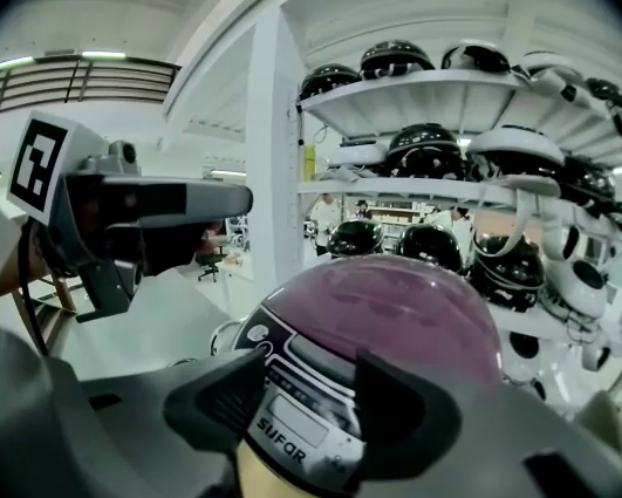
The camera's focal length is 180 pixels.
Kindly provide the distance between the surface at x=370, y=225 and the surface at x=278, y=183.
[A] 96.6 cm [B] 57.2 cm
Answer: B
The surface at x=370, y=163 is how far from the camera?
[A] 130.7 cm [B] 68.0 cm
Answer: B
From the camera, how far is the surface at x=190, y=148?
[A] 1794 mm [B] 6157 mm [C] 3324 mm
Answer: C
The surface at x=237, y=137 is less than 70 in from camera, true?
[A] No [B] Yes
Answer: A
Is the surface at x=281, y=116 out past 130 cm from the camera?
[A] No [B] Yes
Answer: A
